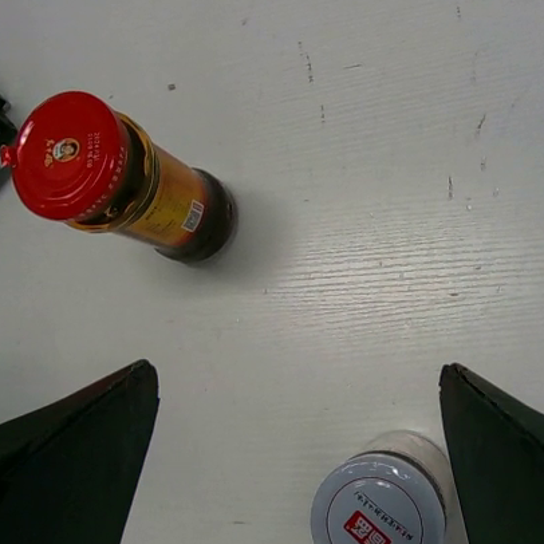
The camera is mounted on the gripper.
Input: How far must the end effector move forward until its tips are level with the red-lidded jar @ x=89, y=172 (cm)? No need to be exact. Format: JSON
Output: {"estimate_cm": 13}
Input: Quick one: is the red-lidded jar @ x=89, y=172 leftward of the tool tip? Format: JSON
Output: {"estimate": true}
